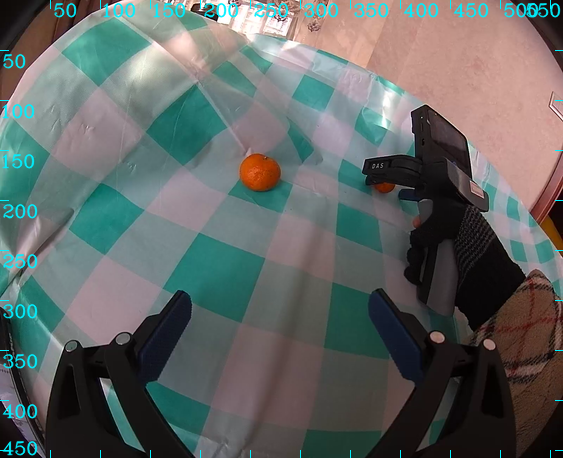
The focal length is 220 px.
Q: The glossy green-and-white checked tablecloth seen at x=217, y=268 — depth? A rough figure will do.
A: 15 centimeters
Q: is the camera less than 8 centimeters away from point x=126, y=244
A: no
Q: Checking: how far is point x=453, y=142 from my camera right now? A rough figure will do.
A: 17 centimeters
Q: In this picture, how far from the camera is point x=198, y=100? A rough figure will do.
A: 15 centimeters
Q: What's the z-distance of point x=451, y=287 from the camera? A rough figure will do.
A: 13 centimeters
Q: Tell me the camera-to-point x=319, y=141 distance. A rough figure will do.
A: 31 centimeters
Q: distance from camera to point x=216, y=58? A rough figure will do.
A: 18 centimeters
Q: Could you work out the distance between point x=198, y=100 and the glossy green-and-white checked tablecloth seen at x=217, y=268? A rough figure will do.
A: 14 centimeters
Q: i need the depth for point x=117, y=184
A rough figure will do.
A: 14 centimeters
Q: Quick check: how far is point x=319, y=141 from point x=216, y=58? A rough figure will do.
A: 19 centimeters
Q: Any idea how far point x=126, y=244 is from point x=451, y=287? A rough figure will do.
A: 26 centimeters
